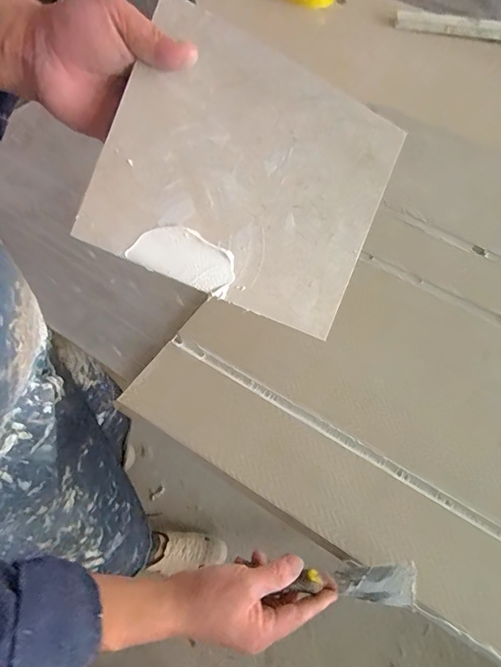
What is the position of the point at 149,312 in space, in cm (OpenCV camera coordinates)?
(-13.8, -2.7, 57.4)

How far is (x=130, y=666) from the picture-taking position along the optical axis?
98.3 cm

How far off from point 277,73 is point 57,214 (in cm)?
46.3

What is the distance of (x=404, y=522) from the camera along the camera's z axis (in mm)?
409

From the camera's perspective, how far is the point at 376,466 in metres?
0.443

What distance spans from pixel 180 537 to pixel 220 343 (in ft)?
2.513

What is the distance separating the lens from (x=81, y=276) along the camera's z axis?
60.6 cm

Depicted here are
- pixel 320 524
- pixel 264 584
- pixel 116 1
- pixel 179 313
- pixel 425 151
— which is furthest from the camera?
pixel 425 151

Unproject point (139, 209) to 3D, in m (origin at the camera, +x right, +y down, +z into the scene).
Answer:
(-0.086, -0.096, 0.333)

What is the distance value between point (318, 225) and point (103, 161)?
177 mm

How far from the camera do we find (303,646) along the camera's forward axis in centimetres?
97.7

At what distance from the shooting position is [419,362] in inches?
20.59

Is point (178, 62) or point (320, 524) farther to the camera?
point (320, 524)

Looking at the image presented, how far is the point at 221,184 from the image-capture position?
34.3 cm

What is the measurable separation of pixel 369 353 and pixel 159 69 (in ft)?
1.257

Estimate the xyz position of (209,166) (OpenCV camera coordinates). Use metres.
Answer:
(-0.032, -0.134, 0.341)

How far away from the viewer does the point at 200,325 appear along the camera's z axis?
0.551 meters

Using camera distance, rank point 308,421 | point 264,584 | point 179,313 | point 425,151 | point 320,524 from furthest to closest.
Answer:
point 425,151, point 179,313, point 308,421, point 320,524, point 264,584

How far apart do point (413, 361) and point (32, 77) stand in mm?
486

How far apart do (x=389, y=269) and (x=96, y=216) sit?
1.402 ft

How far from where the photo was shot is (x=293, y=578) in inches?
14.62

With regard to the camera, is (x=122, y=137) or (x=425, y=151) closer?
(x=122, y=137)

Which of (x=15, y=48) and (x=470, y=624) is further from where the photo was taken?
(x=470, y=624)
